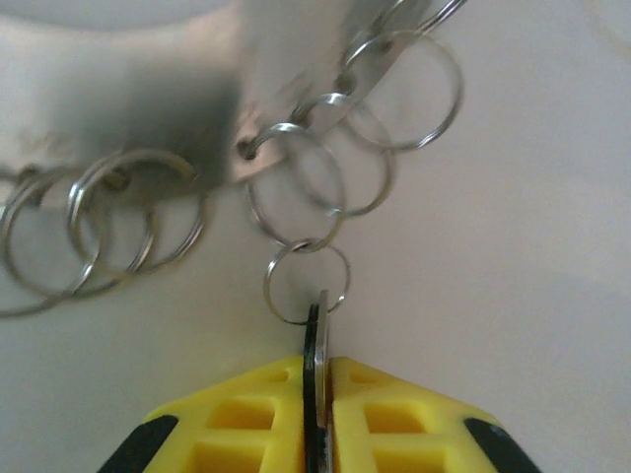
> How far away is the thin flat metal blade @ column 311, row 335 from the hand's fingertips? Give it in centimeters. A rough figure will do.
2 cm
